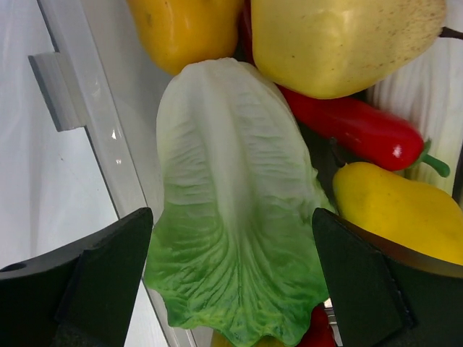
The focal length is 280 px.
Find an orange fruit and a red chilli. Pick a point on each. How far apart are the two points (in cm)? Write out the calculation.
Orange fruit: at (184, 26), depth ~ 14.1 cm
Red chilli: at (347, 126), depth ~ 16.3 cm
Difference across the image ~ 10.2 cm
Depth difference = 16.3 - 14.1 = 2.2 cm
Distance = sqrt(difference across the image**2 + depth difference**2) = sqrt(10.2**2 + 2.2**2) = 10.4 cm
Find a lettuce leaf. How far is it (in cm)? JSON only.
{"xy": [224, 144], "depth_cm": 13.0}
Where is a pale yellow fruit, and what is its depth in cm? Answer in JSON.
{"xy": [340, 36], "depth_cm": 11.6}
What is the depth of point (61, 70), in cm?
12.1
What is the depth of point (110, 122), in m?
0.138
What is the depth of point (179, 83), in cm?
13.9
